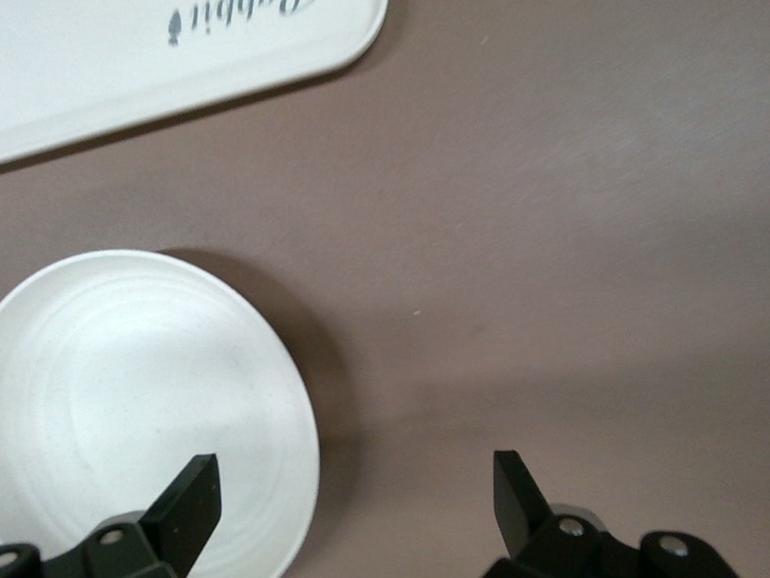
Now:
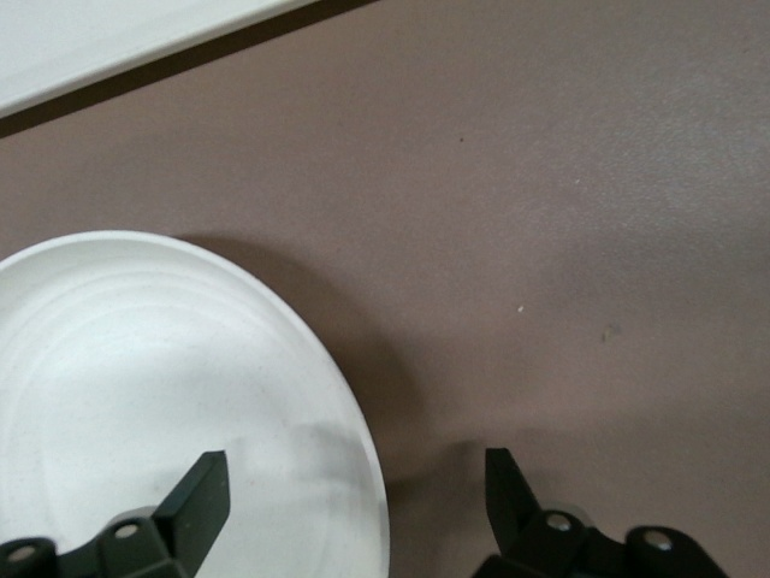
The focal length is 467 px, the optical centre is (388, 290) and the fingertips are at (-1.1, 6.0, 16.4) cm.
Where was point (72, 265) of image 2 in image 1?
[96, 270]
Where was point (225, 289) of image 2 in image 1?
[209, 292]
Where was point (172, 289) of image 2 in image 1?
[170, 289]
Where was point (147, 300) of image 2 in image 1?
[151, 296]
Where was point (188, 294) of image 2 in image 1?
[181, 293]
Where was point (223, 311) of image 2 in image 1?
[207, 306]
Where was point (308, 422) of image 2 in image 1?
[268, 386]
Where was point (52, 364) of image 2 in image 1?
[78, 339]
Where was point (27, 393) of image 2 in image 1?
[58, 360]
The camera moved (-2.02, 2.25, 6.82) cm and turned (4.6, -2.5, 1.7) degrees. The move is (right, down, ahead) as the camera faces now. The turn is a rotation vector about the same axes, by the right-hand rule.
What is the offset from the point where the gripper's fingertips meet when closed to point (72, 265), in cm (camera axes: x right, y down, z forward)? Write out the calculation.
Same point in image 1: (96, 270)
Lens distortion: small
Corrected for the turn = (96, 270) rotated by (-4.6, 2.5, -1.7) degrees = (124, 316)
Parallax in x = 124 − 72 = 52 px
Pixels from centre = 124 − 388 = -264 px
Depth = (focal length × move right − pixels from centre × move ahead) / parallax = (467 × (-2.02) − (-264) × 6.82) / 52 = (-943.34 − (-1800.48)) / 52 = 857.14 / 52 = 16.5 cm
Right of the camera = (x − centre x) × depth / focal length = (72 − 388) × 16.5 / 467 = -11.2 cm
Down from the camera = (y − centre y) × depth / focal length = (265 − 290) × 16.5 / 467 = -0.9 cm
Offset = (right, down, depth) − fingertips = (-11.2, -0.9, 16.5) − (-1.1, 6.0, 16.4) = (-10.1, -6.9, 0.1) cm
Between the fingers? no
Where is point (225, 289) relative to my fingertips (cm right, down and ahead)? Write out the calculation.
Same point in image 1: (209, 292)
Lens distortion: small
Corrected for the turn = (209, 292) rotated by (-4.6, 2.5, -1.7) degrees = (232, 334)
Parallax in y = 334 − 289 = 45 px
Pixels from centre = 334 − 290 = 44 px
Depth = (focal length × move down − pixels from centre × move ahead) / parallax = (467 × 2.25 − 44 × 6.82) / 45 = (1050.75 − 300.08) / 45 = 750.67 / 45 = 16.7 cm
Right of the camera = (x − centre x) × depth / focal length = (225 − 388) × 16.7 / 467 = -5.8 cm
Down from the camera = (y − centre y) × depth / focal length = (289 − 290) × 16.7 / 467 = 0.0 cm
Offset = (right, down, depth) − fingertips = (-5.8, 0.0, 16.7) − (-1.1, 6.0, 16.4) = (-4.7, -6.0, 0.3) cm
Between the fingers? no
